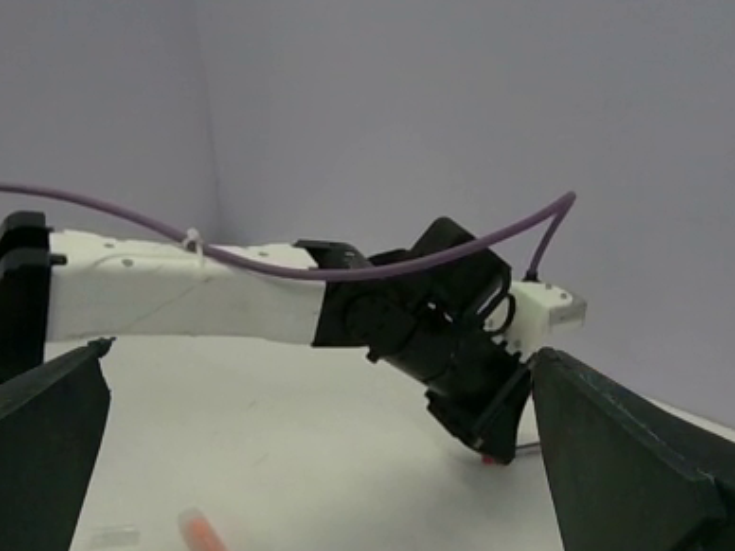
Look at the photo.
**Question:** distance camera the surface at (x=612, y=373)
**Answer:** 0.796 m

**Question:** Between the surface at (x=718, y=245) and the surface at (x=376, y=273), what's closest to the camera?
**Answer:** the surface at (x=376, y=273)

**Question:** Distance from camera: which is greater, the surface at (x=501, y=175) or the surface at (x=470, y=438)?
**Answer:** the surface at (x=501, y=175)

**Question:** Any idea how far the surface at (x=470, y=438) is from the surface at (x=637, y=40)?
**Answer:** 0.367 m

**Question:** What's the z-distance of the surface at (x=637, y=40) from the camera?
**Answer:** 0.640 m

**Question:** How much is the distance from the surface at (x=376, y=273) to the surface at (x=501, y=175)?
**Answer:** 0.328 m

**Question:** How far do you reckon the surface at (x=718, y=245) is from the surface at (x=612, y=373)?
**Answer:** 0.191 m

**Question:** Could you estimate how far the surface at (x=209, y=489) is from the camera?
**Answer:** 0.675 m

